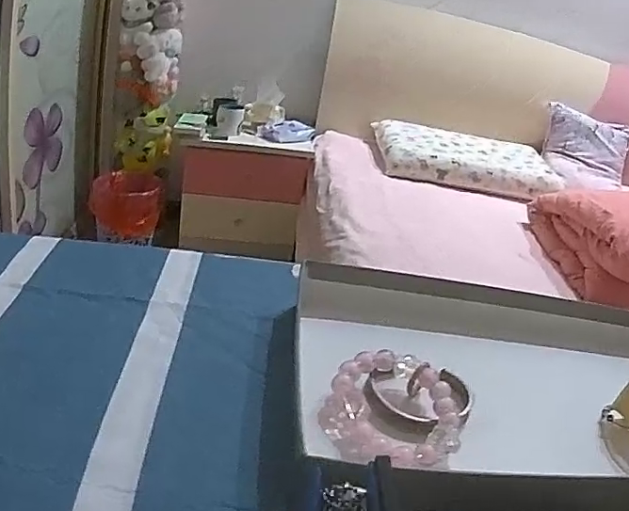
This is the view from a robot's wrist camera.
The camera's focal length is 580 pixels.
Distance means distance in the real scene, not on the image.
> I want to know how far pixel [606, 276] is from pixel [378, 22].
roughly 132 cm
> Is distance camera to pixel [378, 22] smaller than 100 cm? (Y/N)
N
> How far into the scene is pixel [179, 219], counting from the camera?
roughly 212 cm
> Which is nearer to the camera, would you say: pixel [206, 266] or pixel [278, 63]?
pixel [206, 266]
> Pixel [456, 161] — depth?
roughly 185 cm
> I'd like to know the distance between pixel [206, 266] and pixel [278, 63].
roughly 185 cm
> how far is pixel [456, 161] from pixel [288, 256] in real life
roughly 68 cm
